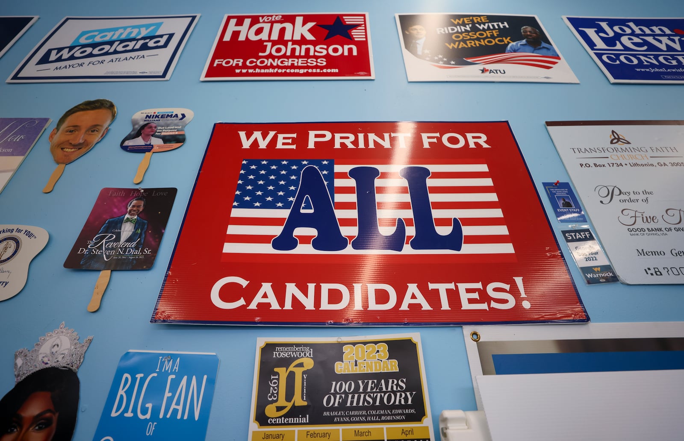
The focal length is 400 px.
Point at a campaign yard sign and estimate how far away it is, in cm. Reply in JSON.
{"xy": [367, 231], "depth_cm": 68.1}
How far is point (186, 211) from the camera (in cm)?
69.8
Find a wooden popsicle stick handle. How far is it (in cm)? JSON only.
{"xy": [99, 290], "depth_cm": 63.4}
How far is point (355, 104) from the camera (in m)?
0.862
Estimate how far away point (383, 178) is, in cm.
74.0
